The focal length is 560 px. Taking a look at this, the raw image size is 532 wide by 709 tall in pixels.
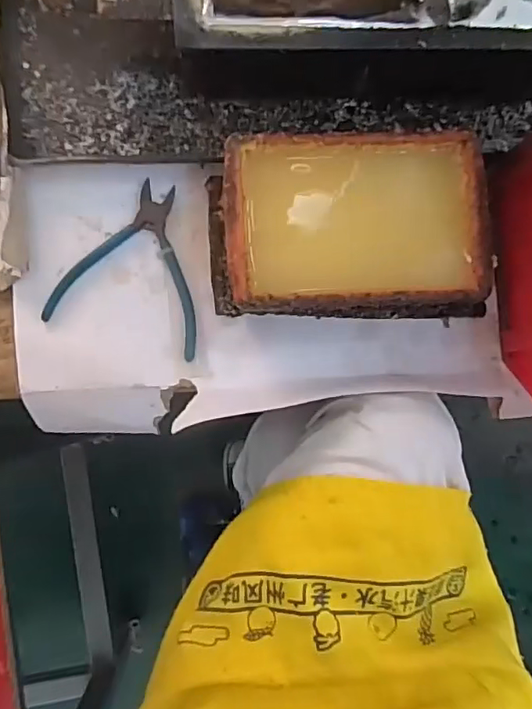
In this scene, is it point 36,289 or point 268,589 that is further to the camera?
point 36,289

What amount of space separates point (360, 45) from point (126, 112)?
20.1cm

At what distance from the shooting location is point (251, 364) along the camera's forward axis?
0.467 meters

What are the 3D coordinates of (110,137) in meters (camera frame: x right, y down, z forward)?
(-0.132, -0.185, 0.477)

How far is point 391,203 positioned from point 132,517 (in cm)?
97.7

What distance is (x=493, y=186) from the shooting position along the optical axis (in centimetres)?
49.0

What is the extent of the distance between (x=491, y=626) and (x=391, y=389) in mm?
233

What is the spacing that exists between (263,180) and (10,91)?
0.768ft

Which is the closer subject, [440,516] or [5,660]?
[440,516]

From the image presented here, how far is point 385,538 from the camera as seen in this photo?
422 millimetres

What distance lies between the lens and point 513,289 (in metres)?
0.481

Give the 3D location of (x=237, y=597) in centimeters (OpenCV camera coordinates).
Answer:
(-2.2, 18.7, 43.0)

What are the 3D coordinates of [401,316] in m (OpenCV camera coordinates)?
(0.117, -0.033, 0.485)

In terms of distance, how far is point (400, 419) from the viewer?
17.49 inches

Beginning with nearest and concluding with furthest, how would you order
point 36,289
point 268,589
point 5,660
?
point 268,589 < point 36,289 < point 5,660

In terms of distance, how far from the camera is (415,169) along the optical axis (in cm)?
43.5

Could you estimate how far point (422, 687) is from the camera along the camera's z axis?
43.9 centimetres

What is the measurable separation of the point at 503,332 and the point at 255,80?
0.308 m

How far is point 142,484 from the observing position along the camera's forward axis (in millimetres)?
1208

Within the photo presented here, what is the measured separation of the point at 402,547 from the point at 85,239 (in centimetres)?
35.7

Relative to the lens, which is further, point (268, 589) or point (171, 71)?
point (171, 71)

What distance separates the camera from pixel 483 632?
47.7 centimetres

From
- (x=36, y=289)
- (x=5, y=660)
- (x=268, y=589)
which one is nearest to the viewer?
(x=268, y=589)
